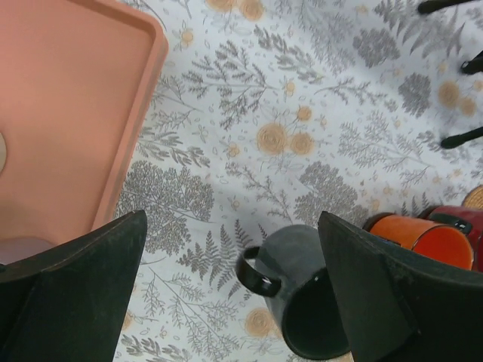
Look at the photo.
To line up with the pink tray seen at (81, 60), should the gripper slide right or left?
Left.
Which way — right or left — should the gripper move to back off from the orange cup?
Left.
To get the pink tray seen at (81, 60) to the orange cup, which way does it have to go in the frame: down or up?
Down.
